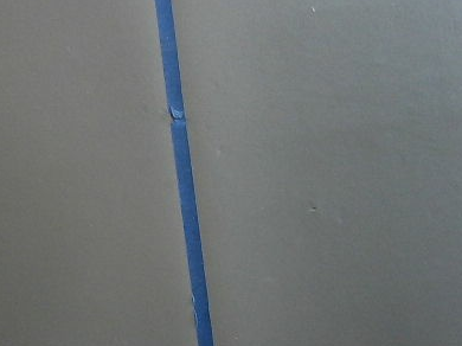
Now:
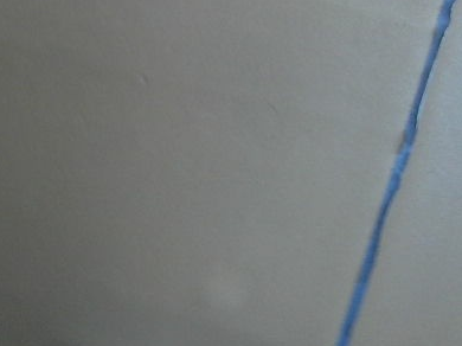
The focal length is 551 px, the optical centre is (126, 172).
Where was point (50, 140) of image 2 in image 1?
[439, 204]
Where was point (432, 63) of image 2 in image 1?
out of view
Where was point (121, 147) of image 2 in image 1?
out of view
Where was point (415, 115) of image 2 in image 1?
out of view
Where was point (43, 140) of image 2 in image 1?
[432, 207]
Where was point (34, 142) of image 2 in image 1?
[425, 212]
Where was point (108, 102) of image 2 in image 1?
out of view
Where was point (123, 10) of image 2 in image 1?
out of view
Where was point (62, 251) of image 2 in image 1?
out of view
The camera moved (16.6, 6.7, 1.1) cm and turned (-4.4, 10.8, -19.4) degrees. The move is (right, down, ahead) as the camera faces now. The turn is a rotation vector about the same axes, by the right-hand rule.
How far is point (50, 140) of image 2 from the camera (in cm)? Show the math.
In image 1: (439, 204)
Lens distortion: small
Corrected for the turn = (439, 204) rotated by (4.4, -10.8, 19.4) degrees = (295, 238)
Disparity in x = 295 - 50 = 245 px
Pixels from centre = 295 - 126 = 169 px
Depth = (focal length · move right - pixels from centre · move ahead) / disparity = (551 · 16.6 - 169 · 1.1) / 245 = (9146.6 - 185.9) / 245 = 8960.7 / 245 = 36.6 cm
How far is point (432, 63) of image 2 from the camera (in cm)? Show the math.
In image 1: out of view, so can't triangulate
Depth by eye ≈ 38.8 cm
